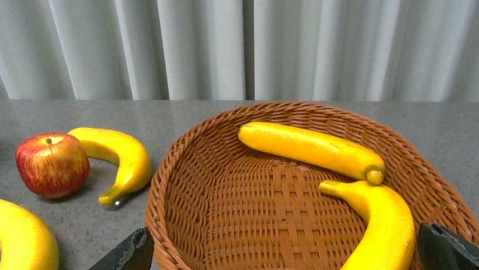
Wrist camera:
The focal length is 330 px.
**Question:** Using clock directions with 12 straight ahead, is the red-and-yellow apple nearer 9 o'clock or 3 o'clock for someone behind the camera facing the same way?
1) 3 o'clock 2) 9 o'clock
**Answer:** 2)

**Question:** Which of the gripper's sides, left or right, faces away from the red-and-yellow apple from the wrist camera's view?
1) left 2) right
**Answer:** 2)

